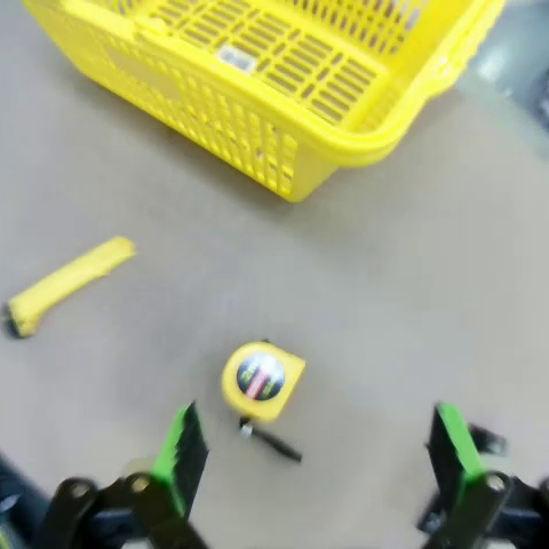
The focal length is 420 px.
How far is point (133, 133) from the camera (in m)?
0.353
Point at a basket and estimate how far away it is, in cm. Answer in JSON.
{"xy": [237, 90], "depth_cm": 17.4}
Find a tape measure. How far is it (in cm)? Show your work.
Pixel: (260, 378)
Endpoints: (241, 414), (275, 346)
Span in the image = sqrt((275 - 241)**2 + (414 - 346)**2) = 76 px
Real span ~ 6.2 cm
Distance from the camera = focal length * real span / span in the image = 420 * 6.2 / 76 = 34.3 cm
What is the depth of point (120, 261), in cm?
33.3
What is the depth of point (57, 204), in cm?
33.3
